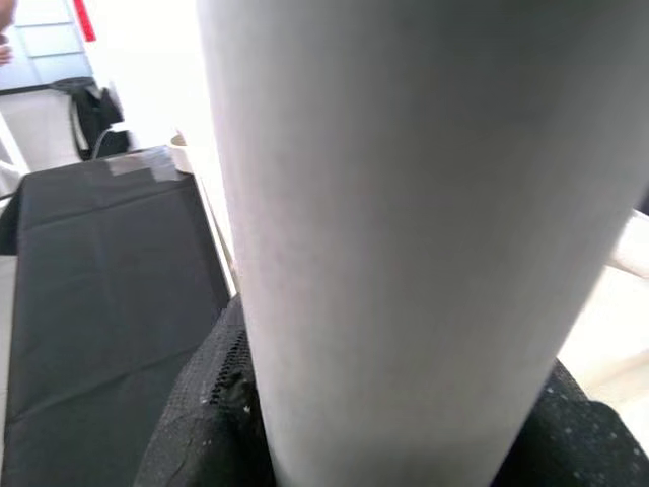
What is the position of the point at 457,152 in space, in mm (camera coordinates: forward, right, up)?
(44, 14, 9)

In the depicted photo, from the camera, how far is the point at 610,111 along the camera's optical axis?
0.042 meters

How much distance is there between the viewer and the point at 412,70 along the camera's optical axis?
0.136 ft

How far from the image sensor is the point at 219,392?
0.062 metres

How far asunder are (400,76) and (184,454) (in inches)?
2.12

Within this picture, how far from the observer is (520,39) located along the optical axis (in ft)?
0.130

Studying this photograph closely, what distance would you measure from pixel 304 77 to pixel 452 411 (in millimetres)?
49

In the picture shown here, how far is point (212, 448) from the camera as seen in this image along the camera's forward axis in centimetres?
5.6

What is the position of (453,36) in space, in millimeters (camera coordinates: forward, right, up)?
(40, 13, 20)

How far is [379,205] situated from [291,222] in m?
0.011

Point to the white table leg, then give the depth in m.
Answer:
(405, 232), 0.048 m

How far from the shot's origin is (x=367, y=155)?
45 millimetres

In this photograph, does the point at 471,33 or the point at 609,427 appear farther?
the point at 609,427

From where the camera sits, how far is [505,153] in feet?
0.142

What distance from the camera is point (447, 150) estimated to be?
0.044m

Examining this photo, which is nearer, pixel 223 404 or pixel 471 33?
pixel 471 33

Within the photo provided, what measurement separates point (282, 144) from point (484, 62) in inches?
0.87
